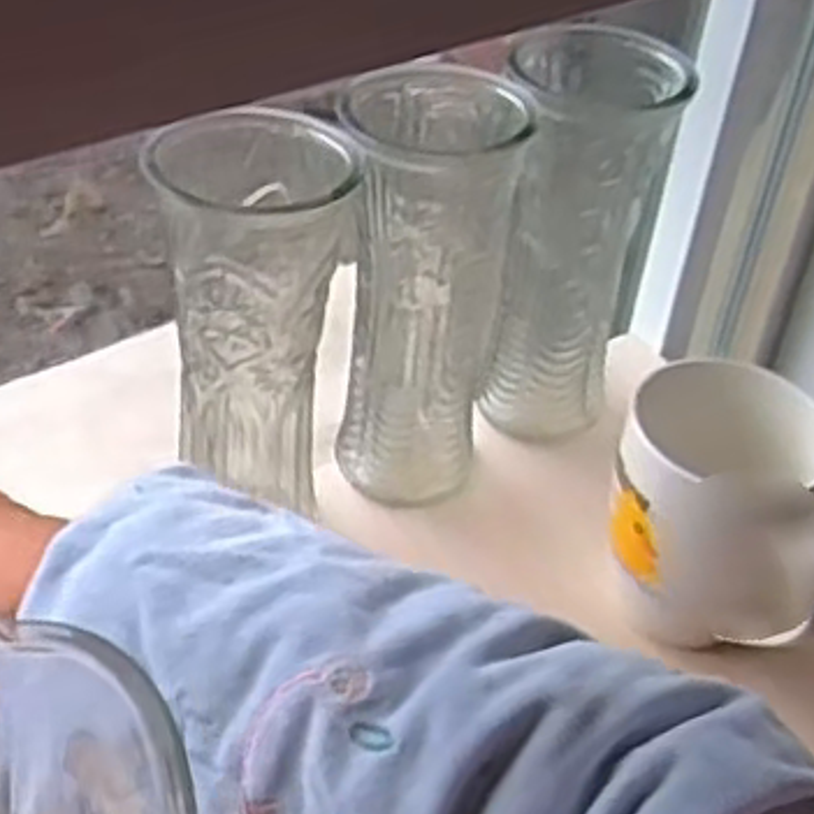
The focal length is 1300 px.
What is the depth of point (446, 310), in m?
0.544
